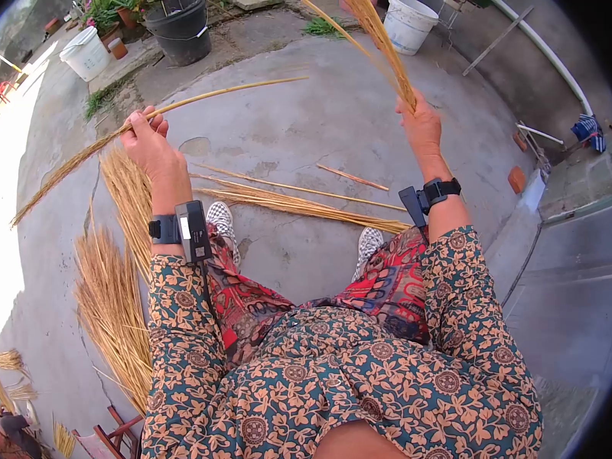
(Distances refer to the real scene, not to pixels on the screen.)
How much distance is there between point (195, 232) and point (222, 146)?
70.9 centimetres

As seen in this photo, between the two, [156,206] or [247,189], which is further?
[247,189]

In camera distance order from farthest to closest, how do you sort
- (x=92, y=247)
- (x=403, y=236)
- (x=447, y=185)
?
(x=92, y=247) → (x=403, y=236) → (x=447, y=185)

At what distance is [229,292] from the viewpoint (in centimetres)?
35.9

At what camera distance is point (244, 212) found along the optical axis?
0.797 meters

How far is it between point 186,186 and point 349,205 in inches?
25.50

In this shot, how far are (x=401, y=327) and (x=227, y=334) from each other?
302 mm

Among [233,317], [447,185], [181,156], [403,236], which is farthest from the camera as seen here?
[403,236]

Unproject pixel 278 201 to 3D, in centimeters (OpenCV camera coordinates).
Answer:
(-9.1, -9.5, 79.1)

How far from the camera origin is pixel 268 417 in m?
0.159

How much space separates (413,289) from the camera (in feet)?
1.211

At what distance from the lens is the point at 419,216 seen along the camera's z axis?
1.187 ft

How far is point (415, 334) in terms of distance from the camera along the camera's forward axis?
36.1 cm

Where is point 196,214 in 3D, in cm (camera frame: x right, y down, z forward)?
(-11.8, -1.7, 23.5)

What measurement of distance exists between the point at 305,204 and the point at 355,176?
0.760ft

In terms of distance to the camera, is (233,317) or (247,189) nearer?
(233,317)

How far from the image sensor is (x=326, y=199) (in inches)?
32.58

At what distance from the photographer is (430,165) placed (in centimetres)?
32.6

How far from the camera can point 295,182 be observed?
32.90 inches

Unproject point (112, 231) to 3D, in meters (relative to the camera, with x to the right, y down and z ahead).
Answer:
(-0.773, 0.001, 0.712)

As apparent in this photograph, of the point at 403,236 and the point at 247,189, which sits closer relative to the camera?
the point at 403,236

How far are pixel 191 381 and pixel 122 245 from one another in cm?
77.9

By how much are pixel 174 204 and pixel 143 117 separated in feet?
0.470
